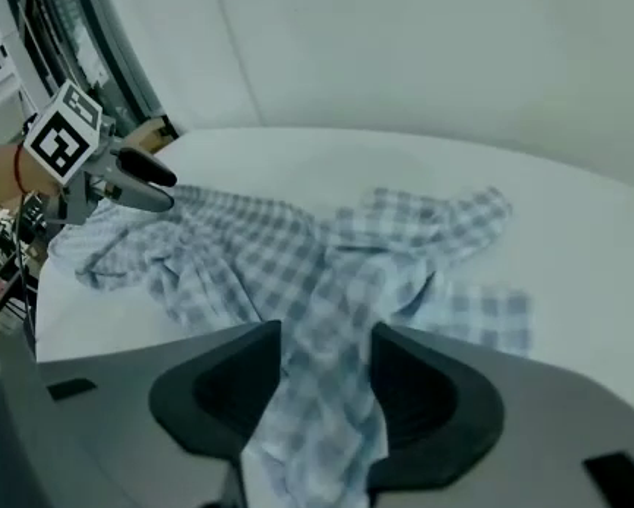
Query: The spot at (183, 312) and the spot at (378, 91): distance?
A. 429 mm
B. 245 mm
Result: A
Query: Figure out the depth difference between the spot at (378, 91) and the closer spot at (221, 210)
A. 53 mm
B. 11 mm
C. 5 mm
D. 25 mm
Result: A
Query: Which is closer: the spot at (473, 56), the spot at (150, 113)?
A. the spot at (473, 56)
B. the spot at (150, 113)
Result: A
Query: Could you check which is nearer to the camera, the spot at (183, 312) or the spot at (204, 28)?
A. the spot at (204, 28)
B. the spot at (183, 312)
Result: B
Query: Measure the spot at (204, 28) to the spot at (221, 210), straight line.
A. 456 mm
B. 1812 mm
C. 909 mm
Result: A
